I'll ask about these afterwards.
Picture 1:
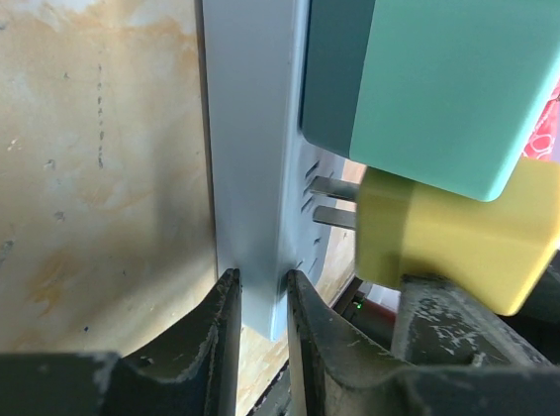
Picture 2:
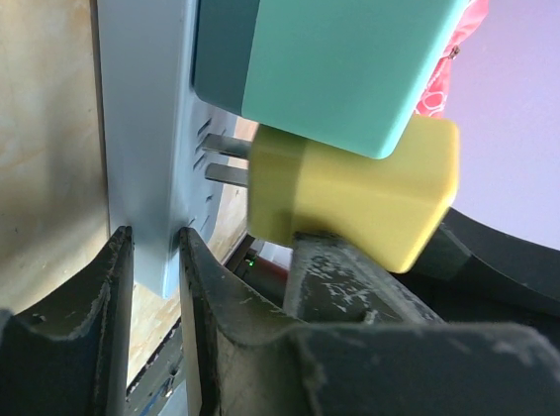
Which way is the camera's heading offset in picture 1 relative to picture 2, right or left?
Left.
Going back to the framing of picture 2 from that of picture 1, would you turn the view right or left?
Right.
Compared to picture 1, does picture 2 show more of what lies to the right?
Yes.
